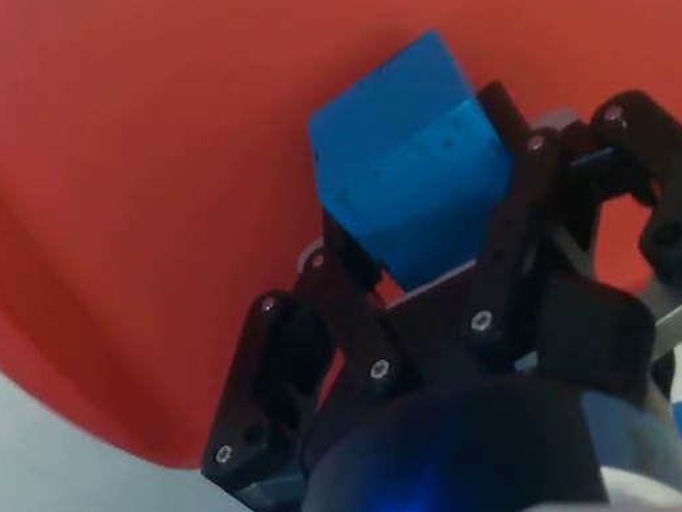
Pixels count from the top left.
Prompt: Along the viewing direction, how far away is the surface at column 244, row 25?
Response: Approx. 0.274 meters

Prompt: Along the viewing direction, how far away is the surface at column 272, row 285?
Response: Approx. 0.329 meters

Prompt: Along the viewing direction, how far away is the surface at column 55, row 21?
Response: Approx. 0.271 meters

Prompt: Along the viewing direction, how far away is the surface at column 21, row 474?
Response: Approx. 0.388 meters

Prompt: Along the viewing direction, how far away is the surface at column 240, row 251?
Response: Approx. 0.320 meters

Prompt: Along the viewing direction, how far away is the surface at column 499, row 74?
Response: Approx. 0.286 meters

